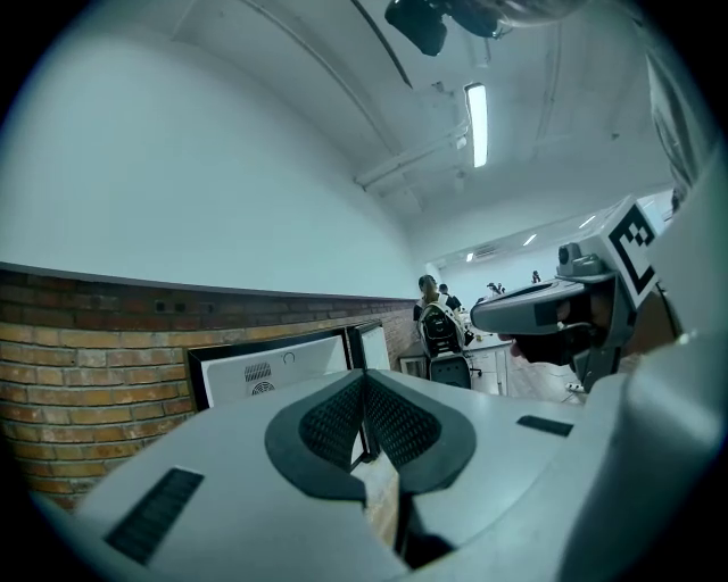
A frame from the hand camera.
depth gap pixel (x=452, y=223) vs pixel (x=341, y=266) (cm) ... 169
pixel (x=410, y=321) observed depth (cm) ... 259
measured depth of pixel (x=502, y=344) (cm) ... 131
